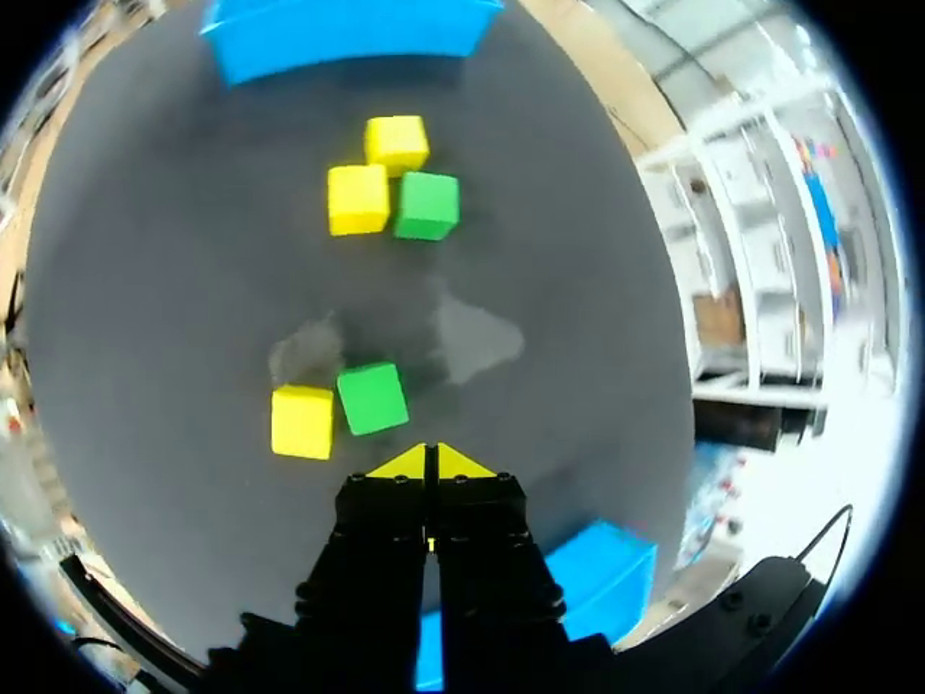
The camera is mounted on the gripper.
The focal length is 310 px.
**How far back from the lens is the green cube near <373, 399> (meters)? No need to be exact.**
0.14 meters.

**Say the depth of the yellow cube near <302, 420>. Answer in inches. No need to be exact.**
5 inches.

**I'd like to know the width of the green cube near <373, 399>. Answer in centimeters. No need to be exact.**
3 centimeters.

